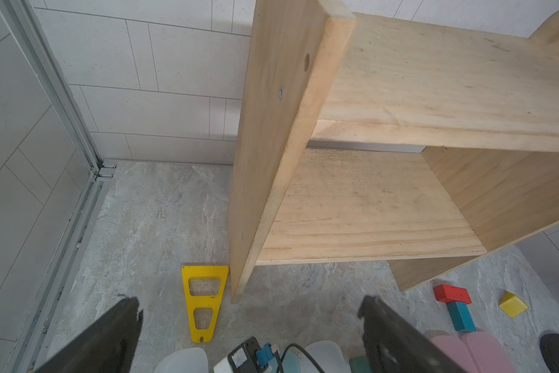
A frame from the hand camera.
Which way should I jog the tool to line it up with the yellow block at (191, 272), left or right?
left
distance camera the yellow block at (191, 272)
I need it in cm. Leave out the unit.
47.6
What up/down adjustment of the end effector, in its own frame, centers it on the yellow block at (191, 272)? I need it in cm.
29.5 down
